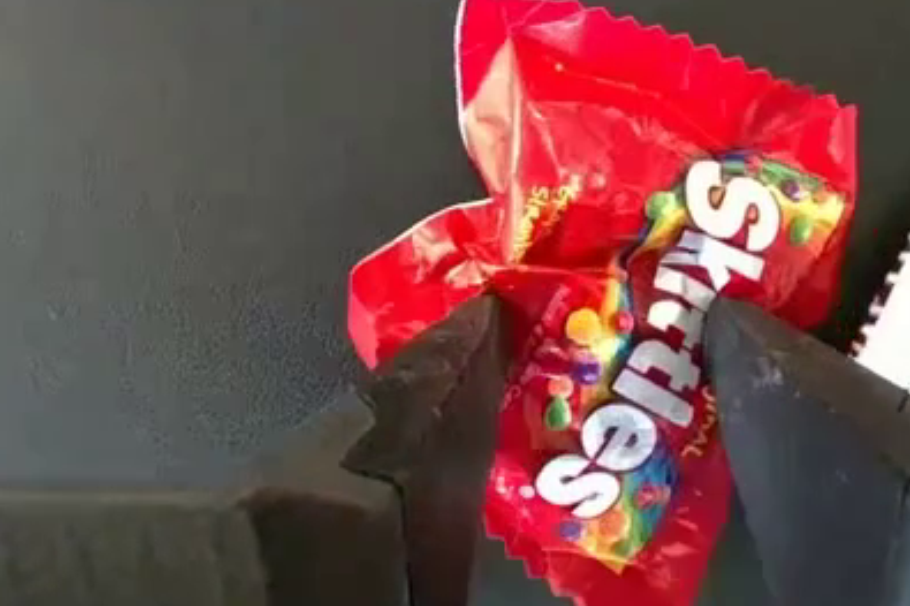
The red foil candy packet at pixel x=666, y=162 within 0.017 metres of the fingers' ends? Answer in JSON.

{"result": false}

